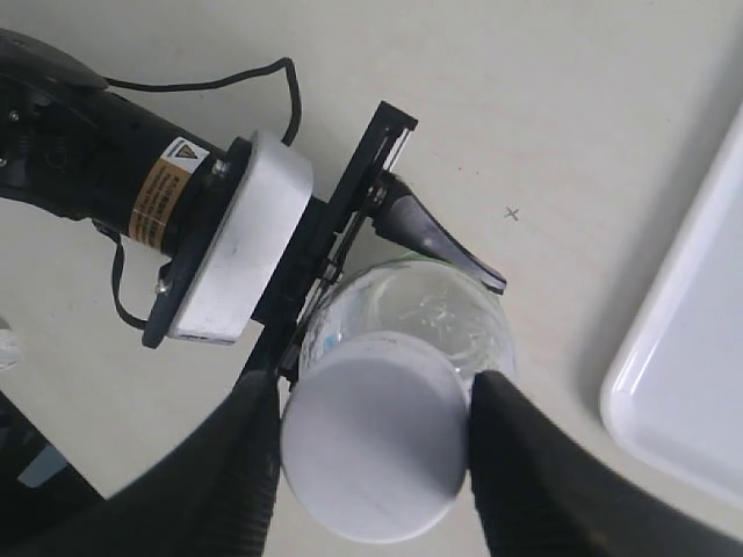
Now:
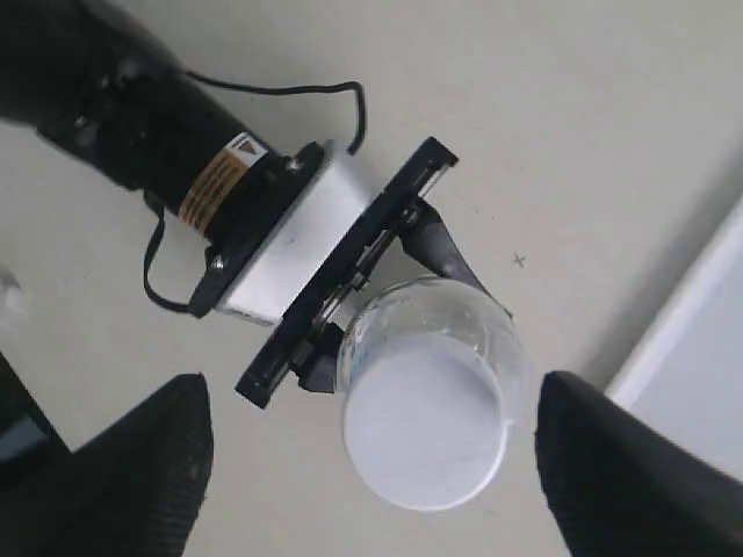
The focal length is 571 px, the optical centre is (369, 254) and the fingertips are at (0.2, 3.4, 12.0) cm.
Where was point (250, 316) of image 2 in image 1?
[207, 338]
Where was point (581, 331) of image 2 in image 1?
[589, 278]
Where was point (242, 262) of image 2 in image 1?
[186, 283]
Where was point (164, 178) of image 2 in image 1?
[107, 201]
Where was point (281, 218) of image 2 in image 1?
[218, 229]
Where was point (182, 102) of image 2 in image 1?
[105, 119]
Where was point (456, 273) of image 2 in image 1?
[437, 246]
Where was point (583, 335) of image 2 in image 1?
[592, 282]
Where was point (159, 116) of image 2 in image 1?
[82, 139]
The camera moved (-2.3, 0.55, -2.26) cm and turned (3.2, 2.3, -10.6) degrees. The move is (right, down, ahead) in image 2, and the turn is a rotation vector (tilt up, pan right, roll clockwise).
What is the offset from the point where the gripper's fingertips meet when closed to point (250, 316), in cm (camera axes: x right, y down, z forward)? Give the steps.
Same point in image 1: (207, 338)
Lens distortion: small
Corrected for the turn = (207, 338) rotated by (-3.2, -2.3, 10.6) degrees = (165, 338)
Shift in x = 165 - 250 = -85 px
Pixels from centre = 165 - 369 = -204 px
Depth = (focal length * move right - pixels from centre * move ahead) / shift = (571 * (-2.3) - (-204) * (-2.26)) / (-85) = (-1313.3 - 461.04) / (-85) = -1774.34 / (-85) = 20.9 cm
Right of the camera = (x - centre x) * depth / focal length = (250 - 369) * 20.9 / 571 = -4.4 cm
Down from the camera = (y - centre y) * depth / focal length = (316 - 254) * 20.9 / 571 = 2.3 cm
Offset = (right, down, depth) - fingertips = (-4.4, 2.3, 20.9) - (0.2, 3.4, 12.0) = (-4.6, -1.1, 8.9) cm
If I closed now, would that point be between the fingertips? no
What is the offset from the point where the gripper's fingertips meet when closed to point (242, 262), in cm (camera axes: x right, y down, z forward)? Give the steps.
Same point in image 1: (186, 283)
Lens distortion: small
Corrected for the turn = (186, 283) rotated by (-3.2, -2.3, 10.6) degrees = (155, 279)
Shift in x = 155 - 242 = -87 px
Pixels from centre = 155 - 369 = -214 px
Depth = (focal length * move right - pixels from centre * move ahead) / shift = (571 * (-2.3) - (-214) * (-2.26)) / (-87) = (-1313.3 - 483.64) / (-87) = -1796.94 / (-87) = 20.7 cm
Right of the camera = (x - centre x) * depth / focal length = (242 - 369) * 20.7 / 571 = -4.6 cm
Down from the camera = (y - centre y) * depth / focal length = (262 - 254) * 20.7 / 571 = 0.3 cm
Offset = (right, down, depth) - fingertips = (-4.6, 0.3, 20.7) - (0.2, 3.4, 12.0) = (-4.8, -3.1, 8.7) cm
If I closed now, would that point be between the fingertips? no
